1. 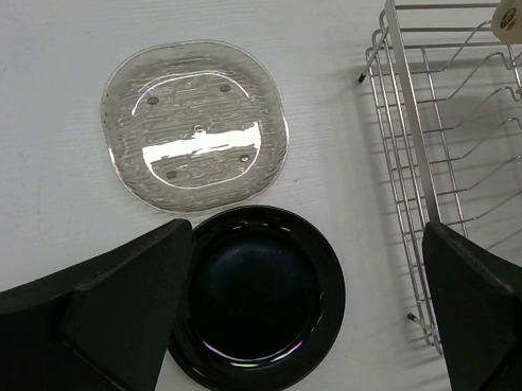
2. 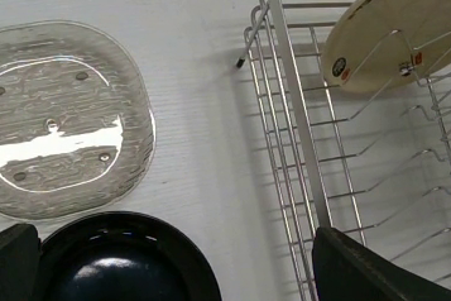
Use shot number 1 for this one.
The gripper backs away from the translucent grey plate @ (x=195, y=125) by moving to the right.
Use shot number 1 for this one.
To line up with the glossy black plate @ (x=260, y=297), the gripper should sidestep left.
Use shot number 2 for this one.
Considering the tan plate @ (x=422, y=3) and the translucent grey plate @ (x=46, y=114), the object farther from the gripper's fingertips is the tan plate.
